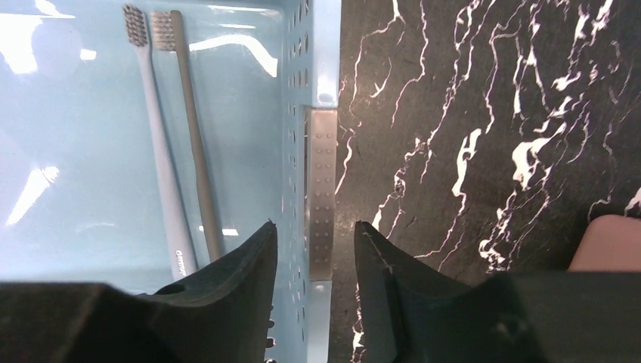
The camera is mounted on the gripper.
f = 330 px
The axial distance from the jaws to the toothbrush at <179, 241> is 0.032 m.
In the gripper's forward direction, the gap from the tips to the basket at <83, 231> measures 0.032 m.
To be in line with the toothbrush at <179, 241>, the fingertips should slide 0.093 m left.
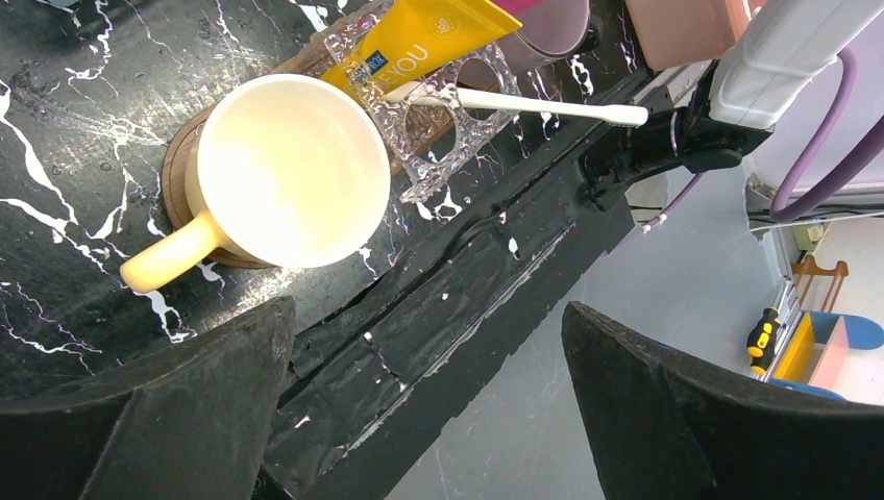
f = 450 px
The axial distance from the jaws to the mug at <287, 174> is 0.069 m.
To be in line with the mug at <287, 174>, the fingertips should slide 0.061 m left.
